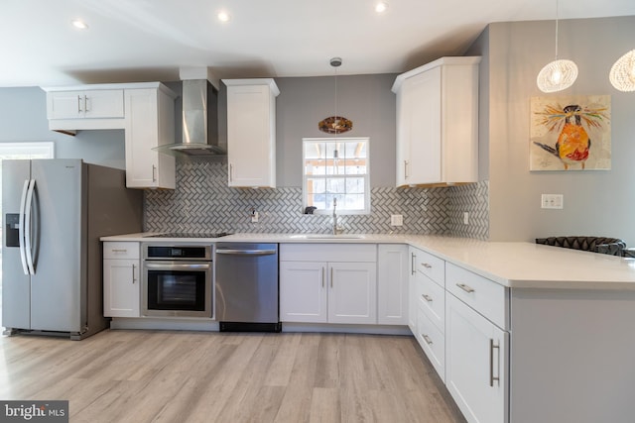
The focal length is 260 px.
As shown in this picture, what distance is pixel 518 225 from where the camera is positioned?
2184mm

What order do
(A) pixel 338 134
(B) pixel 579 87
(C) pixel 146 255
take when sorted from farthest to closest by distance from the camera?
(A) pixel 338 134, (C) pixel 146 255, (B) pixel 579 87

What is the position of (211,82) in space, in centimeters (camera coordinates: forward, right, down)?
(297, -119, -146)

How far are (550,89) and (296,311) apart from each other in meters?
2.58

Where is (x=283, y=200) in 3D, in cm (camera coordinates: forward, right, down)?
(315, -41, -13)

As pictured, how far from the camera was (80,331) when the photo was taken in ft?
7.98

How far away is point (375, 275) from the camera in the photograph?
2492 mm

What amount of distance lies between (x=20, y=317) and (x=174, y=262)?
4.83 ft

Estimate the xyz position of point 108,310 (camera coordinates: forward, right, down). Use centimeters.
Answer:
(262, -208, 99)

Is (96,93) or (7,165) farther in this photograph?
(96,93)

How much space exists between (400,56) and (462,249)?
81.1 inches

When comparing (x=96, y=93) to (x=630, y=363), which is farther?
(x=96, y=93)

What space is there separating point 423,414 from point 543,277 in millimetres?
1093

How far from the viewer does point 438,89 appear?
7.82 feet

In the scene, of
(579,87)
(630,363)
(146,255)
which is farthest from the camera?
(146,255)

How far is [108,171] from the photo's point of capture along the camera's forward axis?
2742 mm

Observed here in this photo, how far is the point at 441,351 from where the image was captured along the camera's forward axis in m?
1.69

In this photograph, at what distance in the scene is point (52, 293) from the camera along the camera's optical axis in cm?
244

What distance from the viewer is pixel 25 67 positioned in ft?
9.41

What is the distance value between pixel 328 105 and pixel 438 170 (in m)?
1.48

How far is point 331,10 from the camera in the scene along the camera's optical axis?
207cm

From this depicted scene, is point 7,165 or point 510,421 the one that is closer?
point 510,421

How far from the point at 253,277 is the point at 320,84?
90.7 inches
